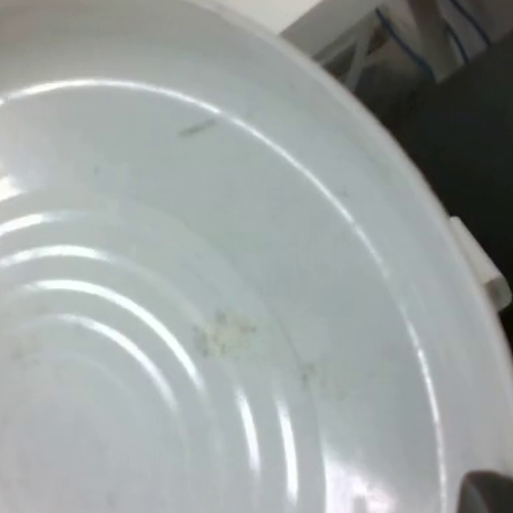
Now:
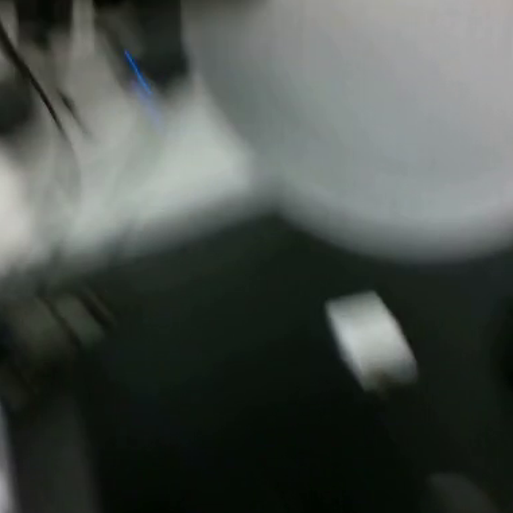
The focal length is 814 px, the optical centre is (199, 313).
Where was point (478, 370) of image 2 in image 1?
out of view
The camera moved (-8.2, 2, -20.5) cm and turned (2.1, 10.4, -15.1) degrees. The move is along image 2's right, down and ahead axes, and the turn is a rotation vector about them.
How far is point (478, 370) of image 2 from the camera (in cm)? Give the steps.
In image 1: out of view, so can't triangulate
Depth ≈ 67.4 cm
